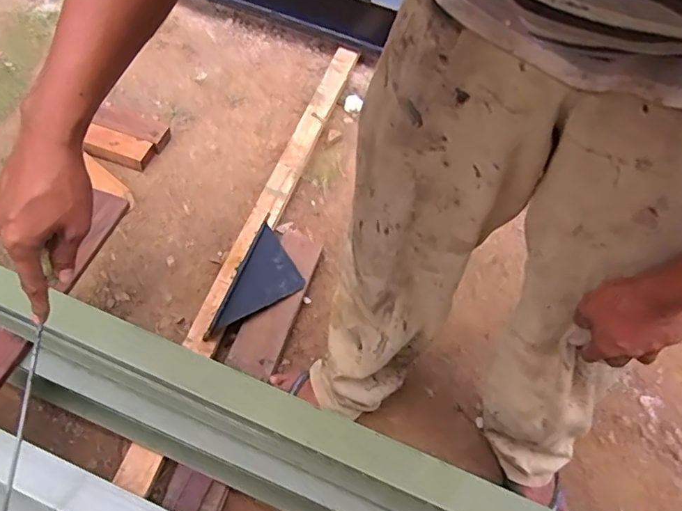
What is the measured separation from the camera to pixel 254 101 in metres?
1.481

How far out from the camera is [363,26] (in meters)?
1.744

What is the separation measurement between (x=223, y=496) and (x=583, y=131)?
74.6 centimetres

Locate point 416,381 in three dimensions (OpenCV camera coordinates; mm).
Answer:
(143, 254, 1132)

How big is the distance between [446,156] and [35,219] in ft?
1.353

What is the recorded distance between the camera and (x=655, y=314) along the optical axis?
59.0 cm

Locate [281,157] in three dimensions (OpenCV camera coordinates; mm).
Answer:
(-151, -238, 1355)

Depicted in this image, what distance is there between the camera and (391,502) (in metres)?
0.797

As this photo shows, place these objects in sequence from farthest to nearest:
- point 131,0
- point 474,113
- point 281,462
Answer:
point 281,462
point 474,113
point 131,0

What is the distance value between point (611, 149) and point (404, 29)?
0.726 feet

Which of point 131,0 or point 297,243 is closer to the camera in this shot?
point 131,0

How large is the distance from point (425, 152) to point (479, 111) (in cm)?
7.0

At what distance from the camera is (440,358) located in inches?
46.34

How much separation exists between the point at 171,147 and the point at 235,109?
0.240m

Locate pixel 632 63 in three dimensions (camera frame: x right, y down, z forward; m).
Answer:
(0.216, -0.145, 0.470)

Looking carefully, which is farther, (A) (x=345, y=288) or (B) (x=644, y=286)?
(A) (x=345, y=288)

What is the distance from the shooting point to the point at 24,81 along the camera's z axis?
4.932ft

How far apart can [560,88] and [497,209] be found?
0.180 meters

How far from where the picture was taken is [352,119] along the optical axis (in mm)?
1561

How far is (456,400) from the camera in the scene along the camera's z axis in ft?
3.751

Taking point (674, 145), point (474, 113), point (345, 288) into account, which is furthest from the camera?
point (345, 288)

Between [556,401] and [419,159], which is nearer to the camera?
[419,159]

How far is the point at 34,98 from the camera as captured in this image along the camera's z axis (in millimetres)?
403
